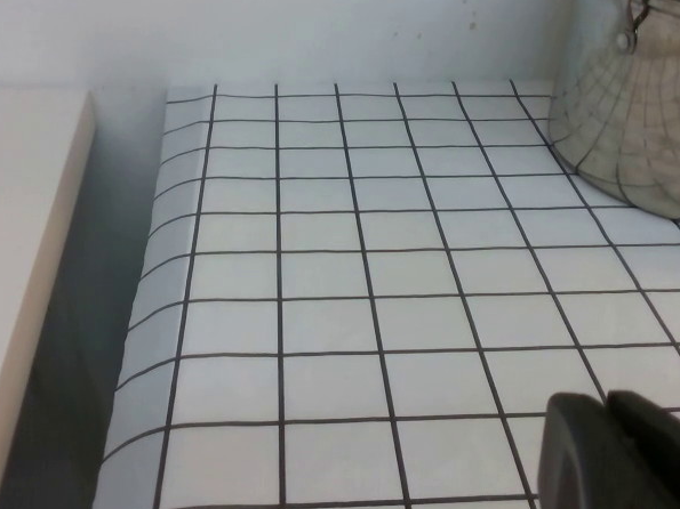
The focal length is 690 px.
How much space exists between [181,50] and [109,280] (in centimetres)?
26.2

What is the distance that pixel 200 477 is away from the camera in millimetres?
285

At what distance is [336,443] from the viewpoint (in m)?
0.30

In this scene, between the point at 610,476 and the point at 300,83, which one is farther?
the point at 300,83

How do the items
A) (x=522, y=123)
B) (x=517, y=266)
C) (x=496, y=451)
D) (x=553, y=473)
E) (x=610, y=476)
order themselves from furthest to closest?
(x=522, y=123) > (x=517, y=266) > (x=496, y=451) > (x=553, y=473) > (x=610, y=476)

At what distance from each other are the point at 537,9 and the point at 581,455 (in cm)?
54.5

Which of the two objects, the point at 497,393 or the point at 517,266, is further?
the point at 517,266

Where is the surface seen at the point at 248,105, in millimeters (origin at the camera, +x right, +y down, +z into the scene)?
(-74, -121, 560)

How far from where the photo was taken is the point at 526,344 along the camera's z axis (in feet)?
1.16

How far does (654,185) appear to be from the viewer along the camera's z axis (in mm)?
435

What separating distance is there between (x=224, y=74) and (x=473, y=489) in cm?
41.8

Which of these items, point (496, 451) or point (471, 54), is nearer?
point (496, 451)

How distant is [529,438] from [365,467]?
0.07m

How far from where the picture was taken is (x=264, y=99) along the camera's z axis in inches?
22.41

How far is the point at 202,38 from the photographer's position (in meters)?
0.56

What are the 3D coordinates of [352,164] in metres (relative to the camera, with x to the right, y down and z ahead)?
(0.009, -0.064, 0.491)

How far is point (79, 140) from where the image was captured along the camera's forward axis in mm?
536

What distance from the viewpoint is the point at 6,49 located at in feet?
1.84

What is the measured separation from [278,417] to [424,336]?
0.09m

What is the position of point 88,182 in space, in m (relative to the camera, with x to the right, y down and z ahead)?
(-0.232, -0.067, 0.639)

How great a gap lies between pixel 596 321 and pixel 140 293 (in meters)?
0.25

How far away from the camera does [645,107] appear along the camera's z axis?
0.42 metres

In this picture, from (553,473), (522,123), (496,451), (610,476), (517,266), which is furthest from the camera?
(522,123)
